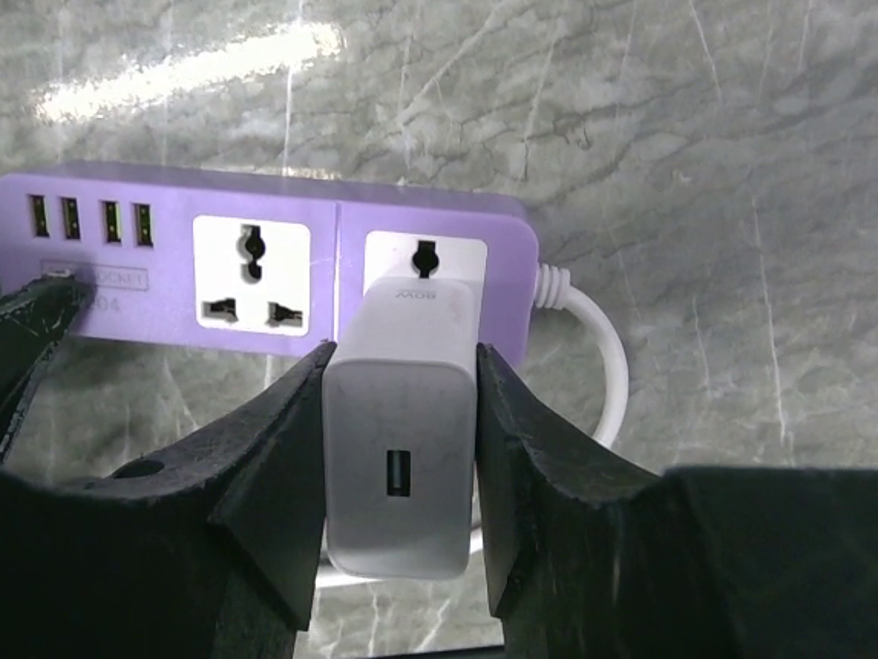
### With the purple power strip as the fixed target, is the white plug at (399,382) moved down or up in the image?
up

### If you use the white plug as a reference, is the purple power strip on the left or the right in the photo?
left

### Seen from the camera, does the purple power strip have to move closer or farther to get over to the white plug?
closer

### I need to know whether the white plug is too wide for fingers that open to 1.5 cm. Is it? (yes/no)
yes

